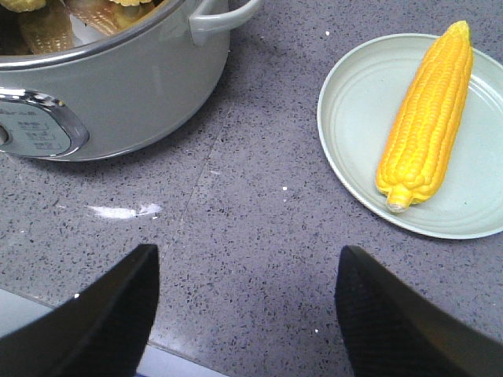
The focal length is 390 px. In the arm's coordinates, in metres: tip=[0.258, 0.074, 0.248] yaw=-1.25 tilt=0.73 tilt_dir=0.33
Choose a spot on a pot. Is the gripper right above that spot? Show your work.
Pot: at (102, 98)
Where the gripper would land: (247, 305)
Error right in the picture ≈ -0.094 m
Error up in the picture ≈ 0.120 m
Picture right, in the arm's axes = (cos(yaw), sin(yaw)) = (cos(-1.25), sin(-1.25)) = (0.315, -0.949)
Picture up, in the arm's axes = (-sin(yaw), cos(yaw)) = (0.949, 0.315)
Move = error right · picture right + error up · picture up = -0.094 · (0.315, -0.949) + 0.120 · (0.949, 0.315) = (0.084, 0.127) m
New position = tip + move = (0.258, 0.074) + (0.084, 0.127) = (0.342, 0.201) m
Length of the move = √(0.084² + 0.127²) = 0.152 m
Lined up (within 0.02 m)? 0.152 ≥ 0.02, so no
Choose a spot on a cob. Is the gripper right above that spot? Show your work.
Cob: at (413, 165)
Where the gripper would land: (247, 305)
Error right in the picture ≈ 0.122 m
Error up in the picture ≈ 0.098 m
Picture right, in the arm's axes = (cos(yaw), sin(yaw)) = (cos(-1.25), sin(-1.25)) = (0.315, -0.949)
Picture up, in the arm's axes = (-sin(yaw), cos(yaw)) = (0.949, 0.315)
Move = error right · picture right + error up · picture up = 0.122 · (0.315, -0.949) + 0.098 · (0.949, 0.315) = (0.131, -0.085) m
New position = tip + move = (0.258, 0.074) + (0.131, -0.085) = (0.389, -0.011) m
Length of the move = √(0.131² + (-0.085)²) = 0.156 m
Lined up (within 0.02 m)? 0.156 ≥ 0.02, so no
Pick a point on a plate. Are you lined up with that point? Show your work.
Plate: at (364, 89)
Where the gripper would land: (247, 305)
Error right in the picture ≈ 0.108 m
Error up in the picture ≈ 0.194 m
Picture right, in the arm's axes = (cos(yaw), sin(yaw)) = (cos(-1.25), sin(-1.25)) = (0.315, -0.949)
Picture up, in the arm's axes = (-sin(yaw), cos(yaw)) = (0.949, 0.315)
Move = error right · picture right + error up · picture up = 0.108 · (0.315, -0.949) + 0.194 · (0.949, 0.315) = (0.218, -0.041) m
New position = tip + move = (0.258, 0.074) + (0.218, -0.041) = (0.476, 0.033) m
Length of the move = √(0.218² + (-0.041)²) = 0.222 m
Lined up (within 0.02 m)? 0.222 ≥ 0.02, so no
